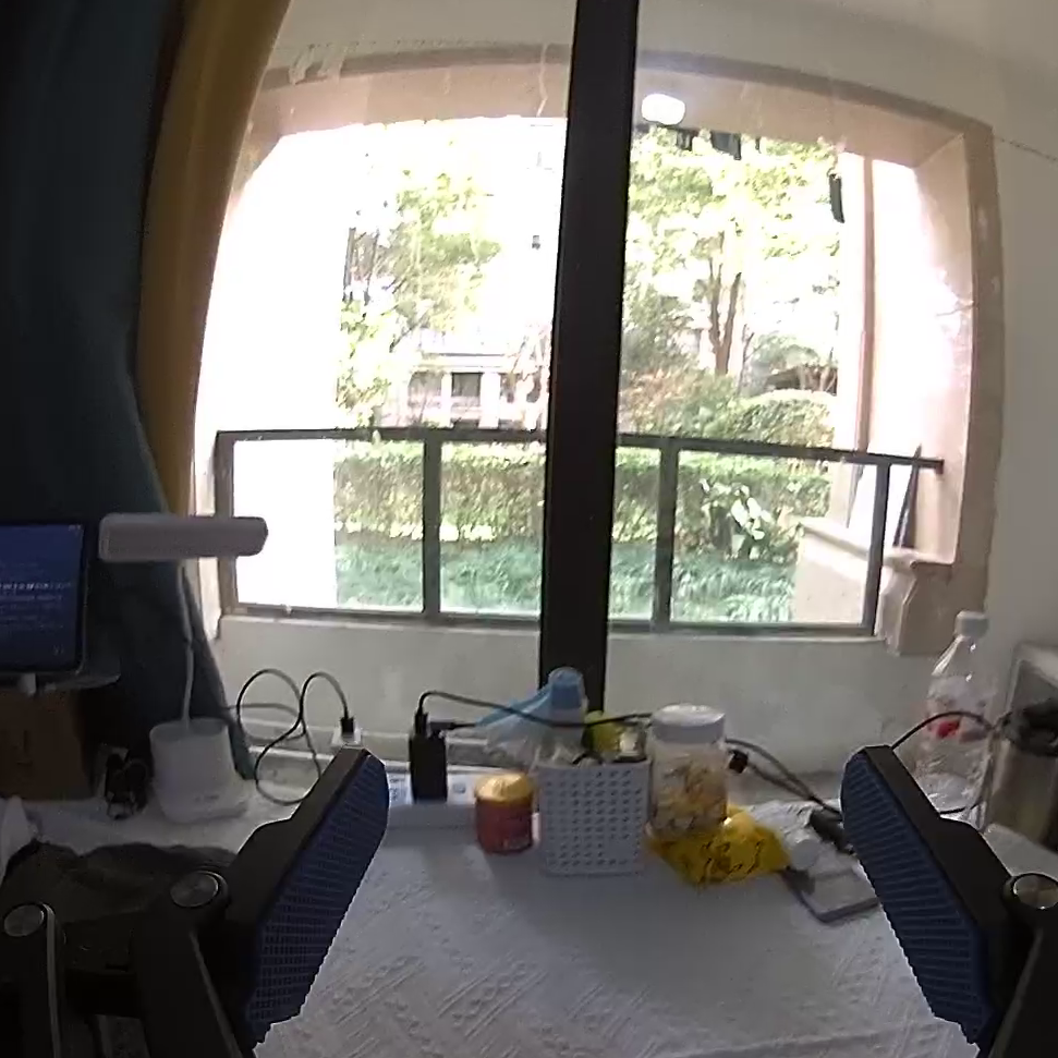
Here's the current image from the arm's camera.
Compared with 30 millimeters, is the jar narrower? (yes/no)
no
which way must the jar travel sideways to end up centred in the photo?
left
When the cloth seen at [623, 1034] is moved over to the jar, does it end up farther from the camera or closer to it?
farther
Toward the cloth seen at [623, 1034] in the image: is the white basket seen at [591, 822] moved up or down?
down
